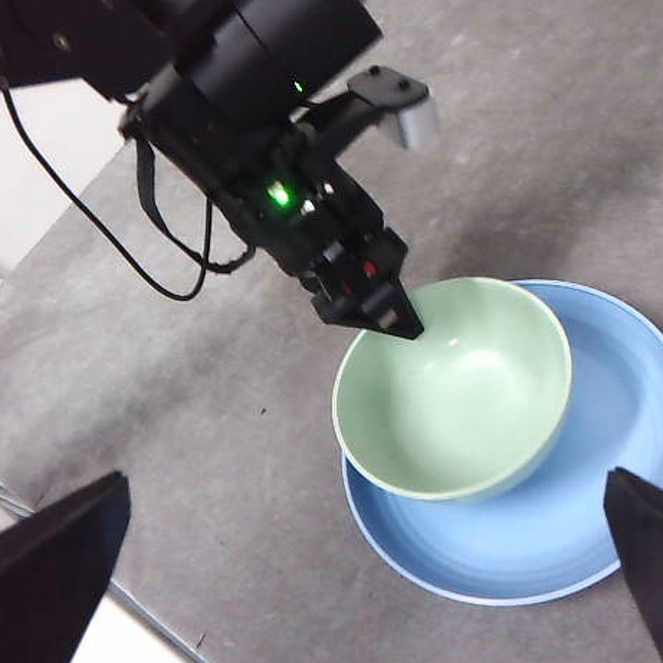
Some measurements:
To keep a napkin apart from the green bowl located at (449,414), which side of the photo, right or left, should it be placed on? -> left
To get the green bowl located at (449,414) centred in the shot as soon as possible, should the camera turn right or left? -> right
